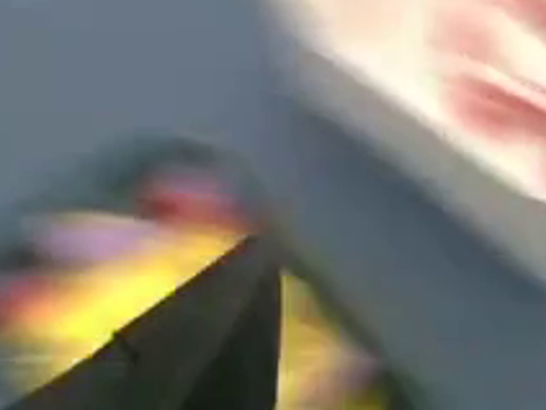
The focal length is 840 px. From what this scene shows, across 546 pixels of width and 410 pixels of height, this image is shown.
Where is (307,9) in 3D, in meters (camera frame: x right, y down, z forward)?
(0.014, -0.075, 0.314)

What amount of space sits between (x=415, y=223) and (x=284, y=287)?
0.251ft

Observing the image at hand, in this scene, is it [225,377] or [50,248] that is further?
[50,248]

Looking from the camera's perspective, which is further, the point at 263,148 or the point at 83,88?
the point at 83,88

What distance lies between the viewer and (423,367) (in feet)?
0.989

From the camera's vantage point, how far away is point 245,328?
0.272ft

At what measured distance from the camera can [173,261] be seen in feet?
0.943

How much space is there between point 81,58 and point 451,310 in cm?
21.0

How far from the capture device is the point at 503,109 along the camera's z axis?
13.51 inches

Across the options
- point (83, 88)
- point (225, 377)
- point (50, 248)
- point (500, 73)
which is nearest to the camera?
point (225, 377)

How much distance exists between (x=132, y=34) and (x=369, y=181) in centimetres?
14.2

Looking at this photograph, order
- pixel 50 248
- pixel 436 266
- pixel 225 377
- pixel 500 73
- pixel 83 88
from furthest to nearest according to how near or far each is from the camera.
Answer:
pixel 83 88 → pixel 500 73 → pixel 436 266 → pixel 50 248 → pixel 225 377

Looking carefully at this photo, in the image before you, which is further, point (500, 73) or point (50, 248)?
point (500, 73)

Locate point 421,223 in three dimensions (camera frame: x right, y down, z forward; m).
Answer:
(0.060, 0.007, 0.333)

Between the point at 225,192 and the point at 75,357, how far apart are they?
76 millimetres

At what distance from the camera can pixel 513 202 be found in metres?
0.277

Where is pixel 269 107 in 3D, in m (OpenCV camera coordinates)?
(-0.001, -0.044, 0.372)

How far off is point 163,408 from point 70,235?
233 millimetres

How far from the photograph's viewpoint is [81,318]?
0.887 ft

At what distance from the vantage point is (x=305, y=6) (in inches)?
12.35

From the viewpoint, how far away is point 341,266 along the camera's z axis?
1.070ft

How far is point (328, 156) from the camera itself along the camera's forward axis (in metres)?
0.354

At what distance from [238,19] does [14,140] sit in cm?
11.7
